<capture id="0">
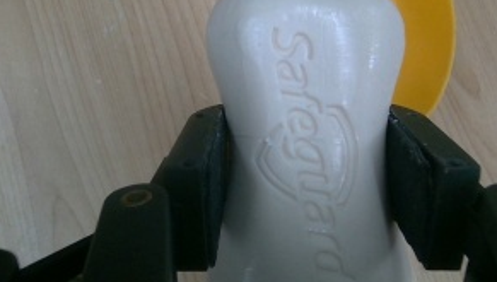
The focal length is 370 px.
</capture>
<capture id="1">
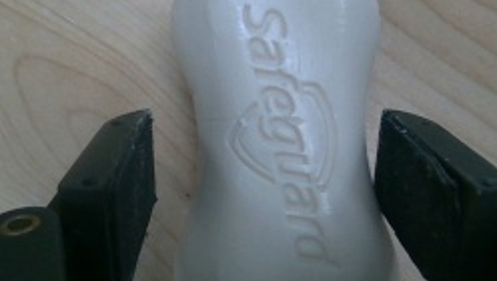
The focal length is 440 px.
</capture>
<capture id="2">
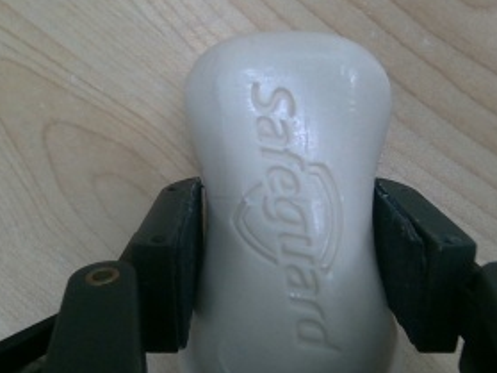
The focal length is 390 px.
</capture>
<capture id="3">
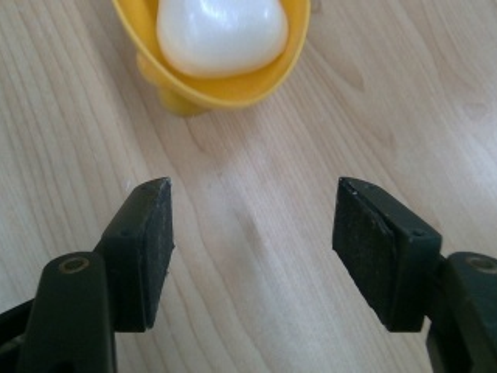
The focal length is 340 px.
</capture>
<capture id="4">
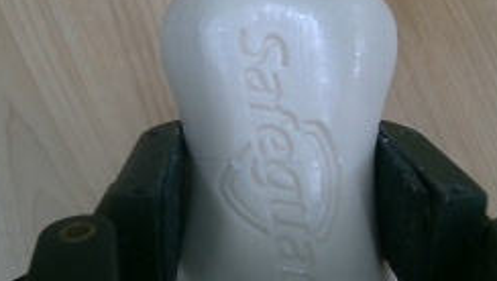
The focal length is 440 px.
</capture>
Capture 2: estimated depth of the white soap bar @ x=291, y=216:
0.080 meters
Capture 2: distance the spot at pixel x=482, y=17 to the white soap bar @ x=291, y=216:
0.093 meters
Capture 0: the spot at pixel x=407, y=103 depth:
0.140 meters
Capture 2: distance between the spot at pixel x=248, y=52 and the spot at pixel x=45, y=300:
0.088 meters
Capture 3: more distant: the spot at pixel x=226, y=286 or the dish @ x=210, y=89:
The spot at pixel x=226, y=286
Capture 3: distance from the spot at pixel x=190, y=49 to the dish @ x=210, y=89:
0.016 meters
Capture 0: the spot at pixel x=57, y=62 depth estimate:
0.186 meters
